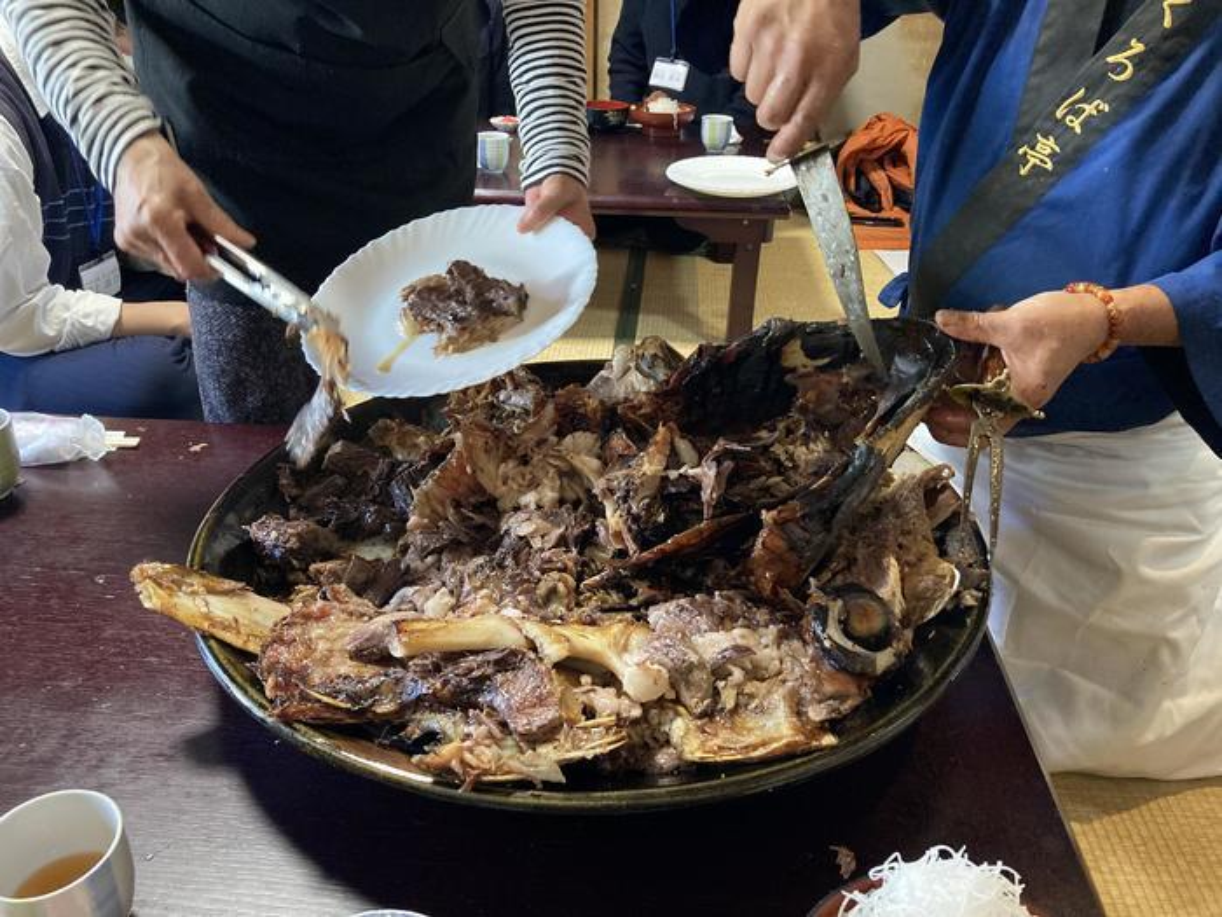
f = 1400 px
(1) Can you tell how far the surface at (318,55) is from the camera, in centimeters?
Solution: 135.6
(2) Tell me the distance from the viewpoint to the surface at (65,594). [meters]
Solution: 1.138
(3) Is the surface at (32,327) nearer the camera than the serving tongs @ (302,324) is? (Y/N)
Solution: N
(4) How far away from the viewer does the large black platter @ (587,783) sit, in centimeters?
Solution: 90.1
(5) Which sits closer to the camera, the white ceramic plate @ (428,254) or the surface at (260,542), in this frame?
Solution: surface at (260,542)
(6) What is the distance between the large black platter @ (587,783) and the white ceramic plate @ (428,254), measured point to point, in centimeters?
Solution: 57.9
